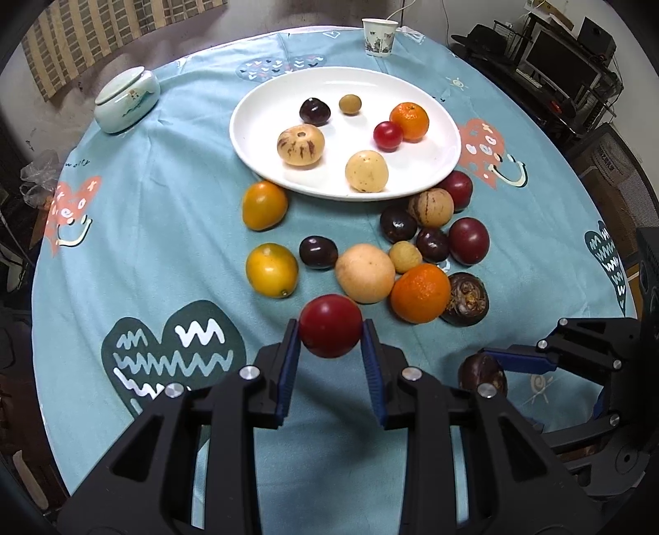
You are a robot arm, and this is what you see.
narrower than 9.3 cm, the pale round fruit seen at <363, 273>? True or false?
true
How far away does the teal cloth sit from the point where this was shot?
approximately 22.4 cm
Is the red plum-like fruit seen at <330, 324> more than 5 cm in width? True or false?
false
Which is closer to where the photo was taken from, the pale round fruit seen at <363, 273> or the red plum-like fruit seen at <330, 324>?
the red plum-like fruit
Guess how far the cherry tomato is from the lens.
approximately 23.1 cm
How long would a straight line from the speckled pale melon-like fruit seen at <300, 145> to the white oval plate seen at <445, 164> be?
approximately 14.2 cm
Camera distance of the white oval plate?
approximately 22.1 cm
